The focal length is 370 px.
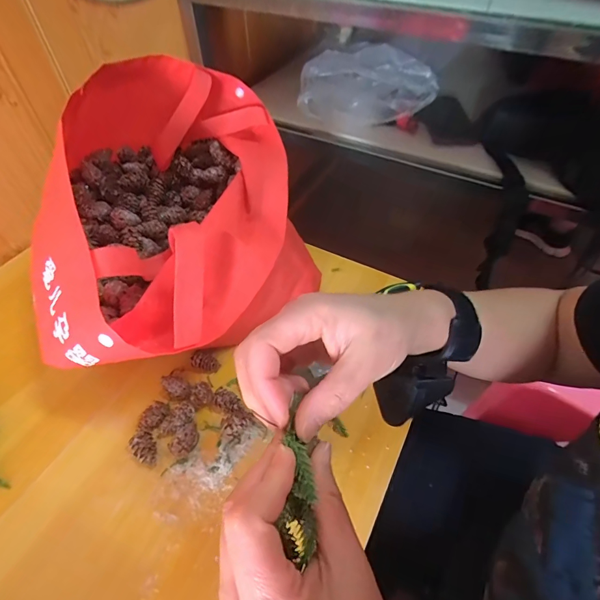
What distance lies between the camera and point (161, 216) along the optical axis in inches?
18.48

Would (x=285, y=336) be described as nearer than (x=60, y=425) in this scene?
Yes

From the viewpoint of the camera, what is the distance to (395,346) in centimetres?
21.2

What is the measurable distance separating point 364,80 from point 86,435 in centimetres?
69.1

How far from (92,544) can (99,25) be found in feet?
2.15

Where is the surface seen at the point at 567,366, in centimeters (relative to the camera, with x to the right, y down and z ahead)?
(23.3, 5.8, 32.0)

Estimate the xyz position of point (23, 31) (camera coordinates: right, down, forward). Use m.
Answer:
(-0.346, -0.336, 0.459)

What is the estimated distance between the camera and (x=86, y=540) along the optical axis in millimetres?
324

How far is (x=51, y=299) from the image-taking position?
1.031 ft

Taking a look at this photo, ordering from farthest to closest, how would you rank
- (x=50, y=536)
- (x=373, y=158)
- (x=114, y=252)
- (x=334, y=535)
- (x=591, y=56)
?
1. (x=373, y=158)
2. (x=591, y=56)
3. (x=50, y=536)
4. (x=114, y=252)
5. (x=334, y=535)

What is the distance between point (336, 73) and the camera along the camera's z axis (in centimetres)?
65.5

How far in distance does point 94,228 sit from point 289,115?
94.6 cm

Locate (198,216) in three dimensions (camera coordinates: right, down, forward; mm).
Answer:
(-131, -109, 476)

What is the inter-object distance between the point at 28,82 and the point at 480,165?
0.67 m

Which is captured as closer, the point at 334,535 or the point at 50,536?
the point at 334,535

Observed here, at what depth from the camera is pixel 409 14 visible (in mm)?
485

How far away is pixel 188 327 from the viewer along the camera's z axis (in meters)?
0.30

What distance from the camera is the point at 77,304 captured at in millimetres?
287

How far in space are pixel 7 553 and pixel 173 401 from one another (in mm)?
181

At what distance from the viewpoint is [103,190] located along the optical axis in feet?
1.49

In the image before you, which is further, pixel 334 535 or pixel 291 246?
pixel 291 246

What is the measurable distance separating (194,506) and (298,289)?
0.24 meters

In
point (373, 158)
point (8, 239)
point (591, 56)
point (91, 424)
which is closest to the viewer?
point (91, 424)
